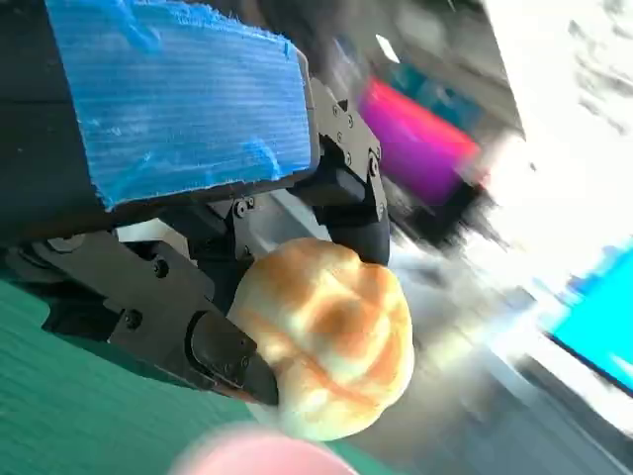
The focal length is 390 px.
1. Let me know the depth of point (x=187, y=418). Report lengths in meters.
0.378 m
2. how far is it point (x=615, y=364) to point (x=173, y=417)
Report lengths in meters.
1.230 m
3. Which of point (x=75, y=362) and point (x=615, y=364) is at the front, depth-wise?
point (x=75, y=362)
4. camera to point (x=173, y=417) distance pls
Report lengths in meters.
0.370 m
